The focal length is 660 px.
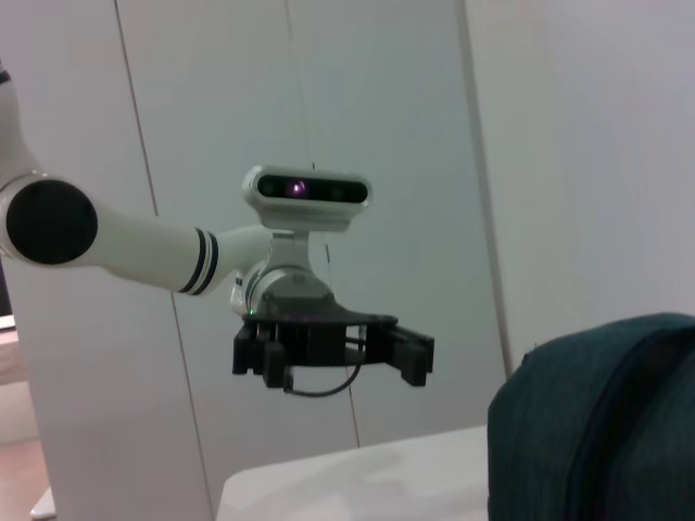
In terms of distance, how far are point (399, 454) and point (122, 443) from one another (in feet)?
3.055

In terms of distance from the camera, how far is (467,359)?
144.2 centimetres

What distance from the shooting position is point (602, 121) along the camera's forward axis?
86.8 centimetres

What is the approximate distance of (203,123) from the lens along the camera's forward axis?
1411 millimetres

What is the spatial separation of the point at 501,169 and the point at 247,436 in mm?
794

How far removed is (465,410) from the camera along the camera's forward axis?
1.451 m

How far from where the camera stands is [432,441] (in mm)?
779

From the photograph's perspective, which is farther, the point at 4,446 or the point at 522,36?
the point at 4,446

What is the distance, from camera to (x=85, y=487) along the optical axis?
1479mm

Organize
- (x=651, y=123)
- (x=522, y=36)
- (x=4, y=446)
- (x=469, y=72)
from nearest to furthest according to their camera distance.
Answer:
(x=651, y=123), (x=522, y=36), (x=469, y=72), (x=4, y=446)

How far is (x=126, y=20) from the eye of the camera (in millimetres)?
1387

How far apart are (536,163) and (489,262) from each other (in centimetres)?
35.4

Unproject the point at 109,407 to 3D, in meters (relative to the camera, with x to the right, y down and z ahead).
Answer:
(-0.542, 0.321, 1.462)

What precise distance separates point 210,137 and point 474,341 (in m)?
0.722

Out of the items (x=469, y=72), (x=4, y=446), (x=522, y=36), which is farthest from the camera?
(x=4, y=446)

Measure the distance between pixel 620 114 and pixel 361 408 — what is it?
0.873 m

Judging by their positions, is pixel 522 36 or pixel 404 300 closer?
pixel 522 36

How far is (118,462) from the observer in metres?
1.472

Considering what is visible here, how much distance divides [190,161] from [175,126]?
0.259 feet

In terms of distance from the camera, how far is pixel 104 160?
141.6cm

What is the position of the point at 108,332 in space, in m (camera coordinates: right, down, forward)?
(-0.541, 0.154, 1.452)

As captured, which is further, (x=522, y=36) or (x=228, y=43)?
(x=228, y=43)

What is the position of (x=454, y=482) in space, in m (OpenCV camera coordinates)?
(0.099, 0.220, 0.660)
